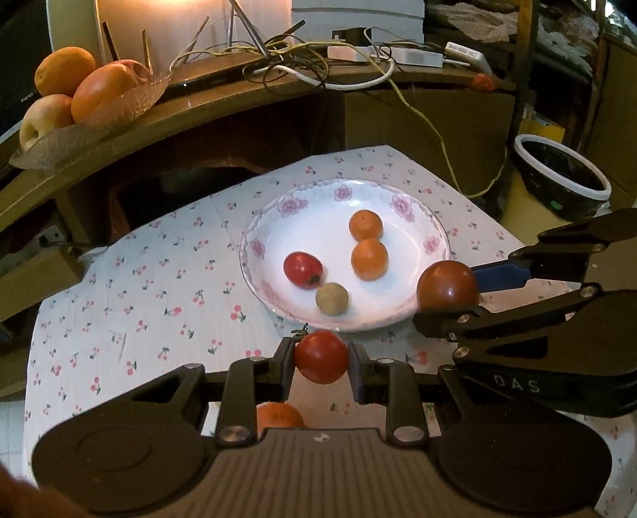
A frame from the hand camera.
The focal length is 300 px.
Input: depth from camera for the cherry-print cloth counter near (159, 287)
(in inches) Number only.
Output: 10.5
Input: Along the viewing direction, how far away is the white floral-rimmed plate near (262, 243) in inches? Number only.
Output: 10.5
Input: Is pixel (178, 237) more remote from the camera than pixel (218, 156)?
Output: no
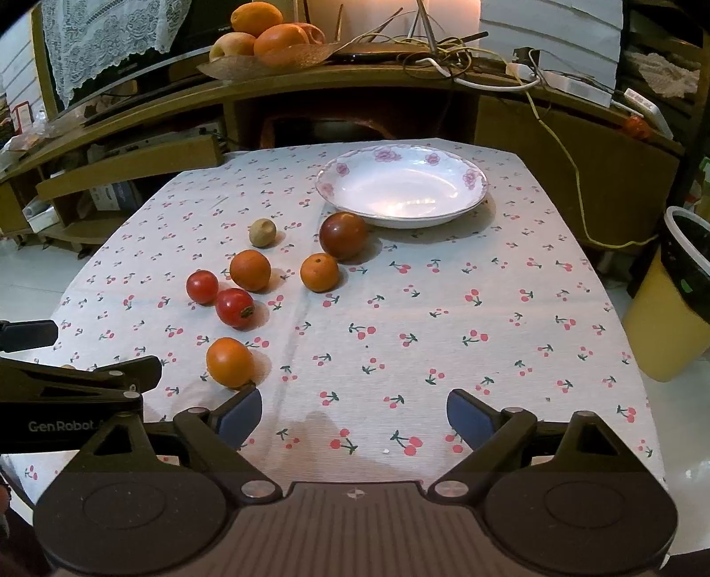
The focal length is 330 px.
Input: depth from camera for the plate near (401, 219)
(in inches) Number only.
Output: 10.3
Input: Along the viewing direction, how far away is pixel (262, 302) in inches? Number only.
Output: 10.0
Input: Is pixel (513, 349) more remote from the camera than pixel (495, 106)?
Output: no
